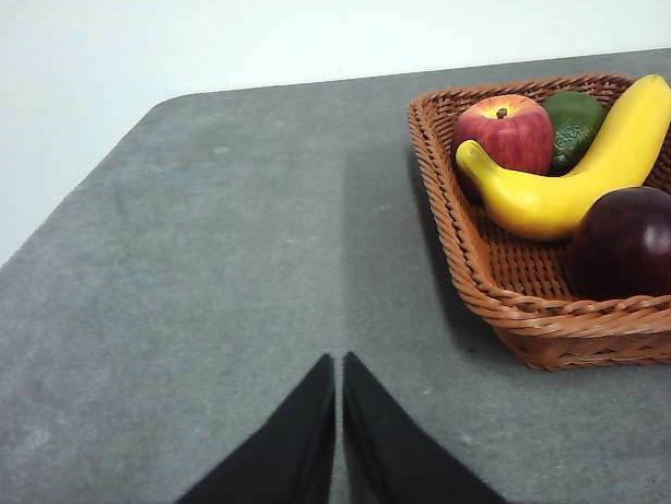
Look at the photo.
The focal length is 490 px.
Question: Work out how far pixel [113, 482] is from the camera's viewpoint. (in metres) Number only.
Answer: 0.228

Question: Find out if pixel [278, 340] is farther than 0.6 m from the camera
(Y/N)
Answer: N

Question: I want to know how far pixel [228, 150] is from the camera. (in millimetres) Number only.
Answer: 529

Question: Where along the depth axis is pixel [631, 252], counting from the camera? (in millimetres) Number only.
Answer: 241

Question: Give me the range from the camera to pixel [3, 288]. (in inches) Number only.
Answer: 14.3

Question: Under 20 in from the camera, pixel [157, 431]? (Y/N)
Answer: Y

